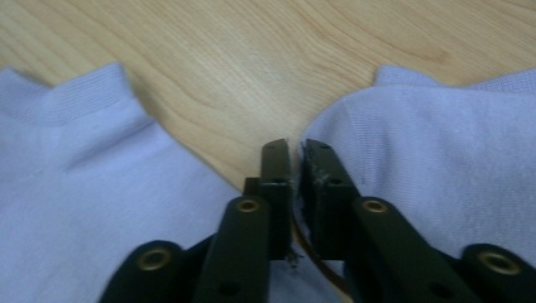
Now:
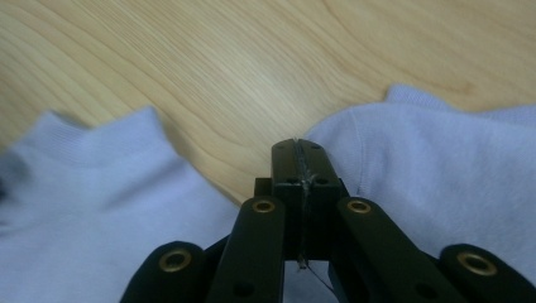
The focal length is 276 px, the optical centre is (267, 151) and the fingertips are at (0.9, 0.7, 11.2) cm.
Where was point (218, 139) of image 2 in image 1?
[190, 101]
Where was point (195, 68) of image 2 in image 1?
[168, 31]
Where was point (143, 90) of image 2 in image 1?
[112, 51]
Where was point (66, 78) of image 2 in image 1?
[29, 37]
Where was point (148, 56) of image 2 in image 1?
[119, 17]
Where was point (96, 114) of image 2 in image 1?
[61, 74]
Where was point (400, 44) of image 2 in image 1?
[377, 14]
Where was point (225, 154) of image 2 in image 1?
[197, 116]
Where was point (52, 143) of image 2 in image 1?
[10, 101]
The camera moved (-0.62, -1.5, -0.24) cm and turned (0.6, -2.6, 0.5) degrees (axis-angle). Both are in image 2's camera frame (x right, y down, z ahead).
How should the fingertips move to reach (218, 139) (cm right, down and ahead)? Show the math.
Same point in image 1: (190, 101)
Lens distortion: small
With the camera's turn undone = (190, 101) rotated by (-0.6, 2.6, -0.5) degrees = (203, 105)
Parallax in y = 105 - 139 = -34 px
Pixels from centre = 105 - 151 = -46 px
Depth = (focal length * move down - pixels from centre * move ahead) / parallax = (276 * (-1.5) - (-46) * (-0.24)) / (-34) = (-414 - 11.04) / (-34) = -425.04 / (-34) = 12.5 cm
Right of the camera = (x - centre x) * depth / focal length = (218 - 267) * 12.5 / 276 = -2.2 cm
Down from the camera = (y - centre y) * depth / focal length = (139 - 151) * 12.5 / 276 = -0.5 cm
Offset = (right, down, depth) - fingertips = (-2.2, -0.5, 12.5) - (0.9, 0.7, 11.2) = (-3.1, -1.2, 1.3) cm
Is that point where the fingertips would close? no
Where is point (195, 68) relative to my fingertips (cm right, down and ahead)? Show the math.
Same point in image 1: (168, 31)
Lens distortion: small
With the camera's turn undone = (168, 31) rotated by (-0.6, 2.6, -0.5) degrees = (181, 37)
Parallax in y = 37 - 68 = -31 px
Pixels from centre = 37 - 151 = -114 px
Depth = (focal length * move down - pixels from centre * move ahead) / parallax = (276 * (-1.5) - (-114) * (-0.24)) / (-31) = (-414 - 27.36) / (-31) = -441.36 / (-31) = 14.2 cm
Right of the camera = (x - centre x) * depth / focal length = (195 - 267) * 14.2 / 276 = -3.7 cm
Down from the camera = (y - centre y) * depth / focal length = (68 - 151) * 14.2 / 276 = -4.3 cm
Offset = (right, down, depth) - fingertips = (-3.7, -4.3, 14.2) - (0.9, 0.7, 11.2) = (-4.6, -5.0, 3.0) cm
Is that point where the fingertips would close? no
